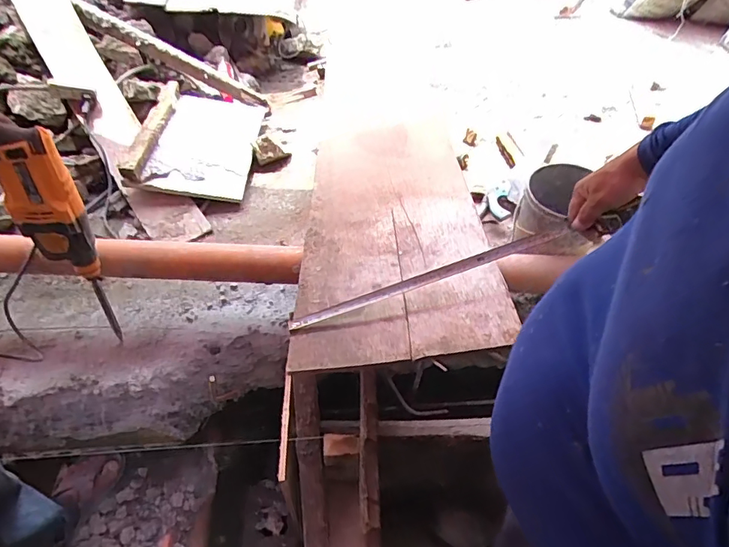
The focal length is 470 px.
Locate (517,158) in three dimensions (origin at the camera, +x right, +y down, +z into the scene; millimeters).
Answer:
(445, -334, 1376)

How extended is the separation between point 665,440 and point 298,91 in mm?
1744

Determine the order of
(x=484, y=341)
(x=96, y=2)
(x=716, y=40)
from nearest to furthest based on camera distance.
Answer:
1. (x=484, y=341)
2. (x=96, y=2)
3. (x=716, y=40)

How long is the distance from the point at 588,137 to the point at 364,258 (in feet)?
3.311

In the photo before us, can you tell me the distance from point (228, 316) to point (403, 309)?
1.623 ft

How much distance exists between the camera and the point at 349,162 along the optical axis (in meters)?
1.139

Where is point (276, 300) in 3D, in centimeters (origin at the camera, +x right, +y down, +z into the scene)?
(-20.2, 6.3, 108.9)

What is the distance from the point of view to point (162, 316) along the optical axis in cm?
105.3

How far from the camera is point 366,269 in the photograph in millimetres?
816

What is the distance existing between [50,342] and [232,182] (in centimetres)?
58.0

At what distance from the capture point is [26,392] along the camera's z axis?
3.093 ft

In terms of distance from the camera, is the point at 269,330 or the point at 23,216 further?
the point at 269,330

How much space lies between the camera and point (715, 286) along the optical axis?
0.594ft

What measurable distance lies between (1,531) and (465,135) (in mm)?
1448

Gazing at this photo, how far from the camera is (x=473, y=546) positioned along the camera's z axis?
1167 millimetres

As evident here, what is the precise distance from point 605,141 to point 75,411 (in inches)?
61.95

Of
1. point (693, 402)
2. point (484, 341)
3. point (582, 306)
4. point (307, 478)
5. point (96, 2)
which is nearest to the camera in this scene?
point (693, 402)

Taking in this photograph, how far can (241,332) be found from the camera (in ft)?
3.419

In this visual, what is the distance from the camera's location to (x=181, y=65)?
1398mm

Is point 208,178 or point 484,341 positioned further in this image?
point 208,178

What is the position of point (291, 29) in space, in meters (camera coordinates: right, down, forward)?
(-0.277, -0.928, 1.799)

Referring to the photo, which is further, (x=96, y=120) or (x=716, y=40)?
(x=716, y=40)

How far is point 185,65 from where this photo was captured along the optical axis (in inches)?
54.19
